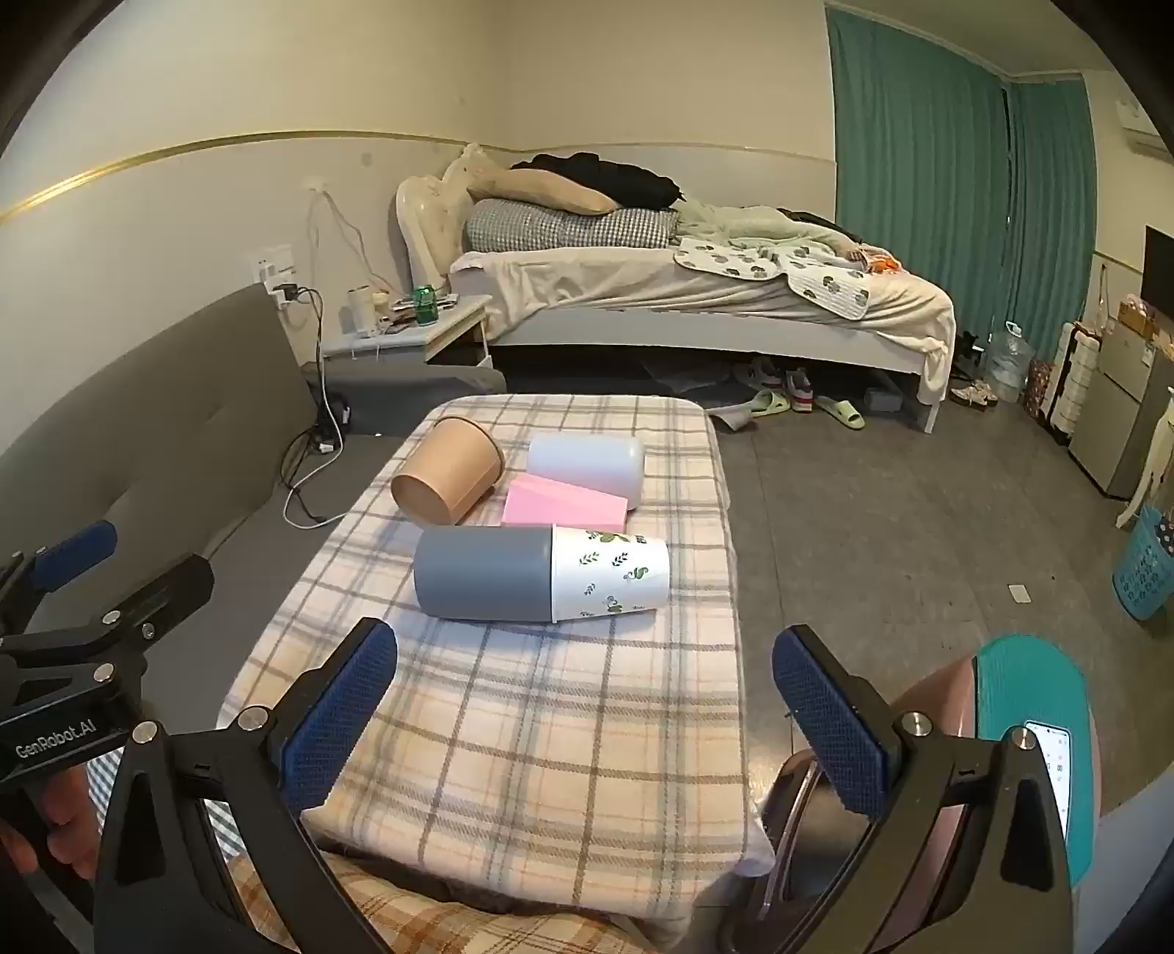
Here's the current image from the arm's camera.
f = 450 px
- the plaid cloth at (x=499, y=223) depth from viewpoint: 158 cm
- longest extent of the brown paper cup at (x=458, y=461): 11 cm
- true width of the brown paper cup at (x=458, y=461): 8 cm
